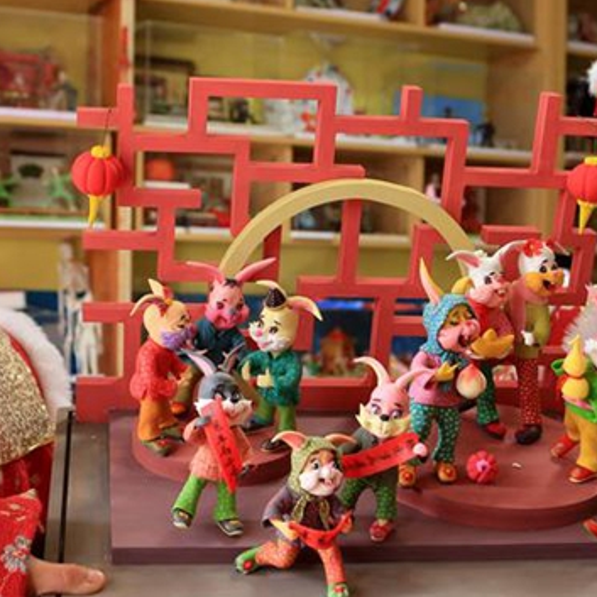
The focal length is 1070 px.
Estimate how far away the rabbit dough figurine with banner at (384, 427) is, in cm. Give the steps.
Opposite edges: (404, 371), (377, 542)
Real size ≈ 12.8 cm
Size in the image = √((404 - 377)² + (542 - 371)²) = 173 px
Depth = focal length × real size / size in the image = 1070 × 12.8 / 173 = 79.2 cm
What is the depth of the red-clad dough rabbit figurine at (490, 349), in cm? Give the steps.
Opposite edges: (509, 242), (499, 439)
Real size ≈ 16.7 cm
Size in the image = √((509 - 499)² + (439 - 242)²) = 197 px
Depth = focal length × real size / size in the image = 1070 × 16.7 / 197 = 90.7 cm
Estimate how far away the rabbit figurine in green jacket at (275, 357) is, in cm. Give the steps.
Opposite edges: (282, 288), (253, 429)
Real size ≈ 12.2 cm
Size in the image = √((282 - 253)² + (429 - 288)²) = 144 px
Depth = focal length × real size / size in the image = 1070 × 12.2 / 144 = 90.7 cm
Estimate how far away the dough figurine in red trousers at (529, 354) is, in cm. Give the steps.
Opposite edges: (544, 241), (529, 444)
Real size ≈ 18.5 cm
Size in the image = √((544 - 529)² + (444 - 241)²) = 204 px
Depth = focal length × real size / size in the image = 1070 × 18.5 / 204 = 97.0 cm
